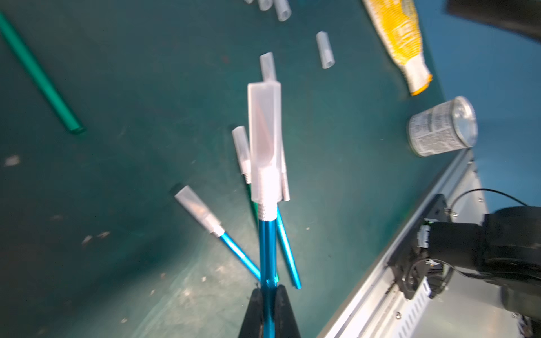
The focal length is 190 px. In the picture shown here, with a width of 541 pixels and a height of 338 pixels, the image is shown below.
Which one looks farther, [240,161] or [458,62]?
[458,62]

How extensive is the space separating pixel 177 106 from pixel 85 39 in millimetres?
66

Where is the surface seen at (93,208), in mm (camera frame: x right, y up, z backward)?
(-116, -18, -126)

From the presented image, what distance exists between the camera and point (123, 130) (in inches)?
5.35

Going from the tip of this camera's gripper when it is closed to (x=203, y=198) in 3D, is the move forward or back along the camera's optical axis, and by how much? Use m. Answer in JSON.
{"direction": "forward", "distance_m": 0.064}

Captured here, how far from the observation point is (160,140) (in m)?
0.146

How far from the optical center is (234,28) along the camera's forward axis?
0.594 feet

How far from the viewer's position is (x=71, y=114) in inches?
4.73

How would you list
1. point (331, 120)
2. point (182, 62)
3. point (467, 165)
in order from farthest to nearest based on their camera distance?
point (467, 165)
point (331, 120)
point (182, 62)

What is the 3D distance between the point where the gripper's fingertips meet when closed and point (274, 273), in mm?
13

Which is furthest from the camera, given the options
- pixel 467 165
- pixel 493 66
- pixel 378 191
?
pixel 467 165

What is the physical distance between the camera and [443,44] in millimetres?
373

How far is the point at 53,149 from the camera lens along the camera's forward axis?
11.8cm

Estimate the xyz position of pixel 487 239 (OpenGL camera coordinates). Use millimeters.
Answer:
(281, -71, -240)

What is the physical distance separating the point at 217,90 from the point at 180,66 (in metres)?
0.033

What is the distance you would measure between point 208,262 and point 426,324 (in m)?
0.371

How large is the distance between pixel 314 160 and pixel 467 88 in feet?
1.378

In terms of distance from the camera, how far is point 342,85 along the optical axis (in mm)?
249

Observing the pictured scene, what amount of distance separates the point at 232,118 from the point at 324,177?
123 millimetres

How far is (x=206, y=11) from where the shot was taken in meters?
0.170

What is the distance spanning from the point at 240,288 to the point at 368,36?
0.356 metres

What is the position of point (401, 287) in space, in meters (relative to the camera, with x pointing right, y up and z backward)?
(0.193, -0.145, -0.272)

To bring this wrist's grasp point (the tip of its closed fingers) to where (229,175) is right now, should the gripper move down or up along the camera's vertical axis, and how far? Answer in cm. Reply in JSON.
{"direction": "up", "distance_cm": 5.3}

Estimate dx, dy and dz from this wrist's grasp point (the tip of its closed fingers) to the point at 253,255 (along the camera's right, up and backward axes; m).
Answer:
(-0.013, -0.016, -0.081)

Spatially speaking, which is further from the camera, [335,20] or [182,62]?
[335,20]

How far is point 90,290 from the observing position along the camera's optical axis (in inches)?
4.82

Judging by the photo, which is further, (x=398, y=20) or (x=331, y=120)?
(x=398, y=20)
